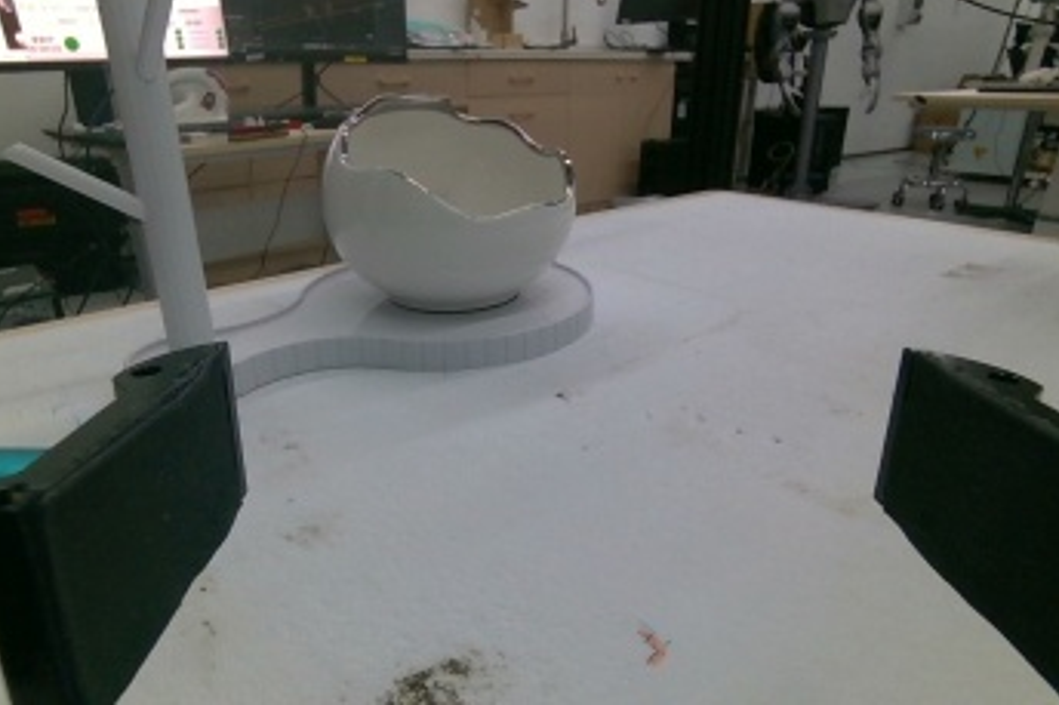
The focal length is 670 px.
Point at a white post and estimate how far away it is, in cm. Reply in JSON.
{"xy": [155, 152], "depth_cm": 26.4}
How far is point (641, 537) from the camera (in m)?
0.20
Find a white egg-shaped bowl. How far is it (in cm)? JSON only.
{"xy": [447, 210], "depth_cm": 30.5}
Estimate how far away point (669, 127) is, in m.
3.43
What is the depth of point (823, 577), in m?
0.19
